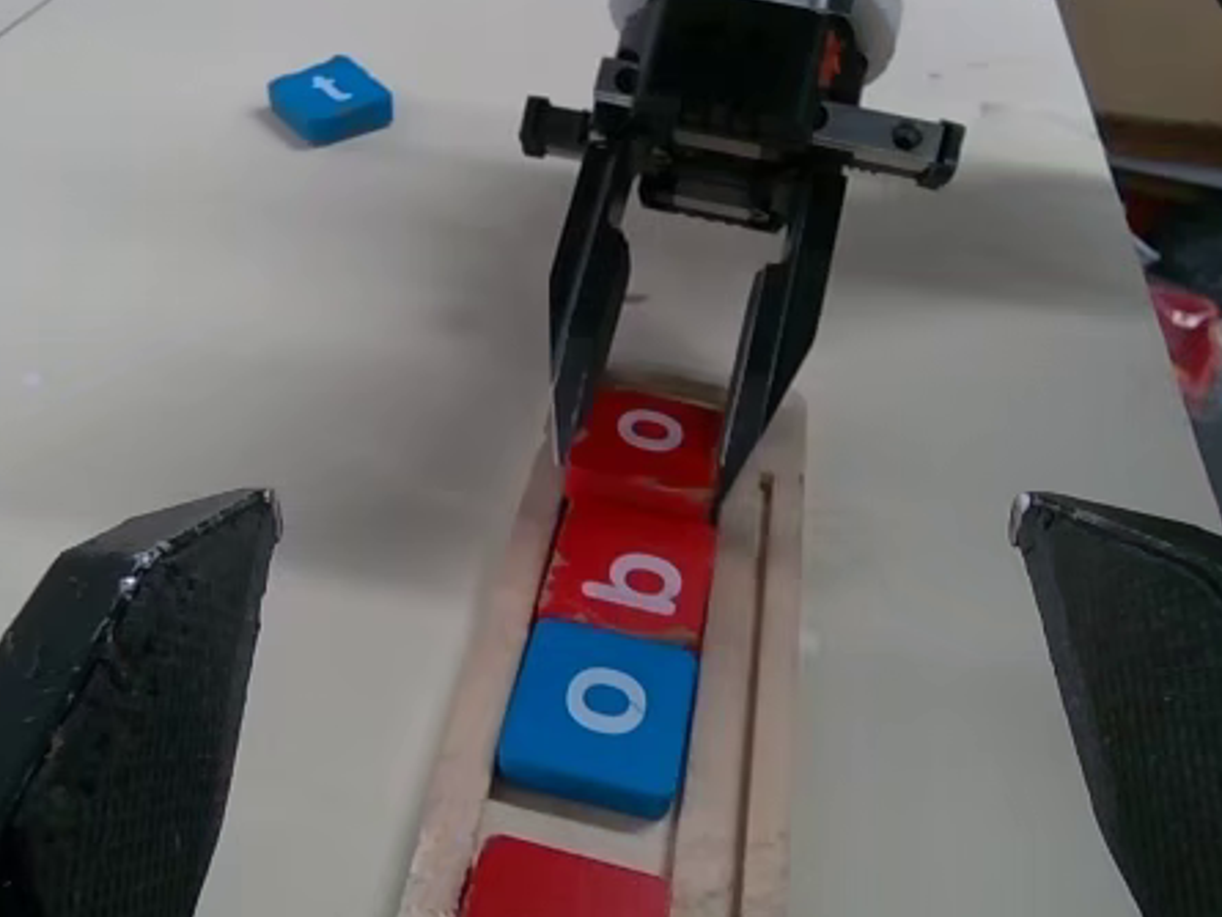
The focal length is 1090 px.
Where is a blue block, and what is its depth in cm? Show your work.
Location: (594, 734)
Opposite edges: (511, 694), (684, 737)
Apparent size = √((684 - 511)² + (737 - 694)²) = 178 px
Real size ≈ 3.1 cm
Depth = focal length · real size / apparent size = 1090 · 3.1 / 178 = 19.0 cm
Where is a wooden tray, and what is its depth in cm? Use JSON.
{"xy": [718, 846], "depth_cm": 18.1}
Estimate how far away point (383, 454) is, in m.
0.245
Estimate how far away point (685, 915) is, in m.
0.172
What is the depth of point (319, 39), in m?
0.395
